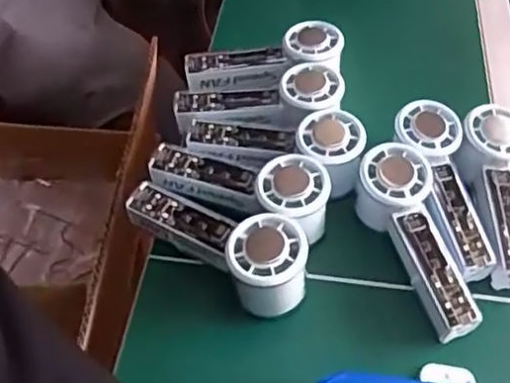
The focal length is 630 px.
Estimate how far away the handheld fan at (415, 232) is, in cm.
50.5
